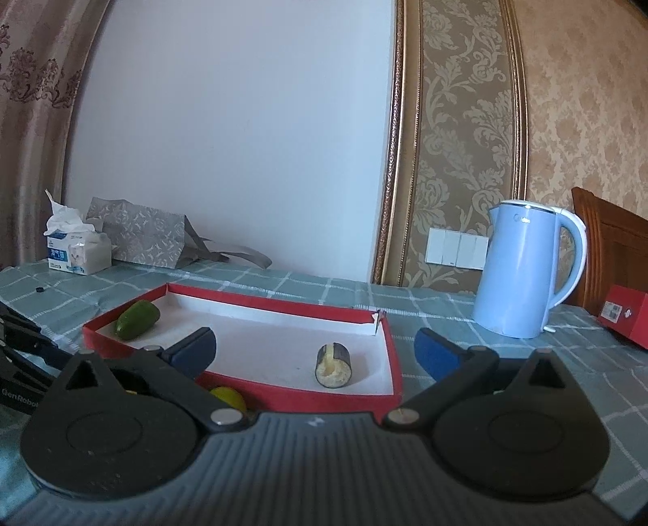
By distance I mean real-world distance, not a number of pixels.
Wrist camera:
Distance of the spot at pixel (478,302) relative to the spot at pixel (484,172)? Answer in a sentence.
distance from the spot at pixel (484,172) to the spot at pixel (478,302) is roughly 39.4 centimeters

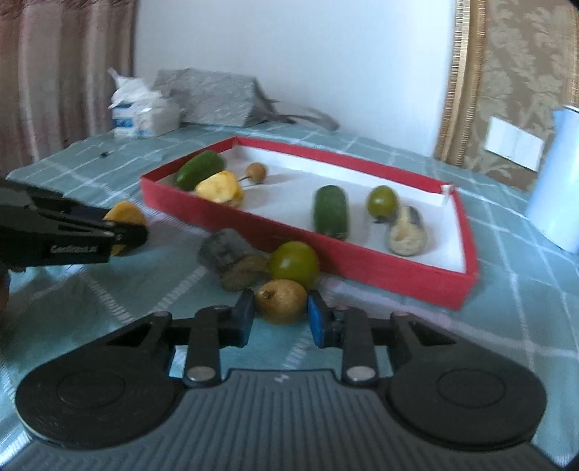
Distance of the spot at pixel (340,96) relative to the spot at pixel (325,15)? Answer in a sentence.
distance from the spot at pixel (325,15) to the spot at pixel (340,96) is roughly 26.6 centimeters

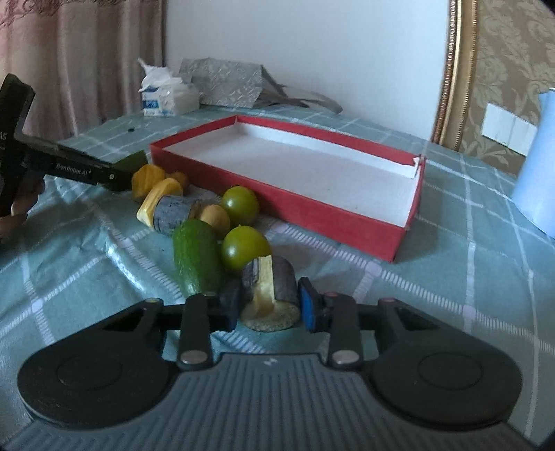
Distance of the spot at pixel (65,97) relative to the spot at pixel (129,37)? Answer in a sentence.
distance from the spot at pixel (129,37) to the spot at pixel (65,97) is roughly 40.8 centimeters

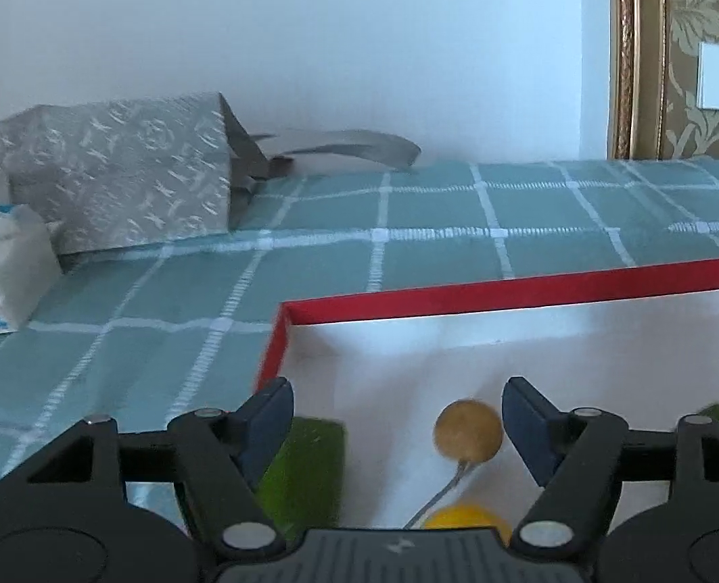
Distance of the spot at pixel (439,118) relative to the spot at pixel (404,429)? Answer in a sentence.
distance from the spot at pixel (404,429) to the spot at pixel (439,118) is roughly 54.1 centimeters

